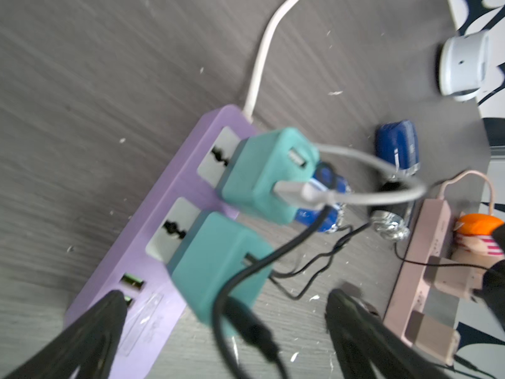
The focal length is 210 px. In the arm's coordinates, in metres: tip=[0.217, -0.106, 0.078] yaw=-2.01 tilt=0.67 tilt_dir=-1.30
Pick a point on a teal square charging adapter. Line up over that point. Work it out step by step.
Teal square charging adapter: at (208, 258)
Going straight down, the gripper lands at: (221, 302)
Error right in the image ≈ -0.006 m
Error up in the image ≈ 0.019 m
Image right, in the arm's axes = (cos(yaw), sin(yaw)) = (cos(-2.01), sin(-2.01)) = (-0.425, -0.905)
Image up, in the arm's axes = (-sin(yaw), cos(yaw)) = (0.905, -0.425)
Move = error right × image right + error up × image up = -0.006 × (-0.425, -0.905) + 0.019 × (0.905, -0.425) = (0.020, -0.003) m
New position = tip + move = (0.217, -0.106) + (0.020, -0.003) = (0.237, -0.109) m
Distance to move = √(0.020² + (-0.003)²) = 0.02022 m
Lined up to begin with (within 0.02 m)? 0.02022 ≥ 0.02, so no
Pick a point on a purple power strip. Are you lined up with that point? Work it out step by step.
Purple power strip: at (156, 309)
Going straight down, the gripper lands at: (221, 302)
Error right in the image ≈ -0.021 m
Error up in the image ≈ -0.016 m
Image right, in the arm's axes = (cos(yaw), sin(yaw)) = (cos(-2.01), sin(-2.01)) = (-0.425, -0.905)
Image up, in the arm's axes = (-sin(yaw), cos(yaw)) = (0.905, -0.425)
Move = error right × image right + error up × image up = -0.021 × (-0.425, -0.905) + (-0.016) × (0.905, -0.425) = (-0.006, 0.026) m
New position = tip + move = (0.217, -0.106) + (-0.006, 0.026) = (0.211, -0.080) m
Distance to move = √((-0.006)² + 0.026²) = 0.027 m
Lined up (within 0.02 m)? 0.027 ≥ 0.02, so no
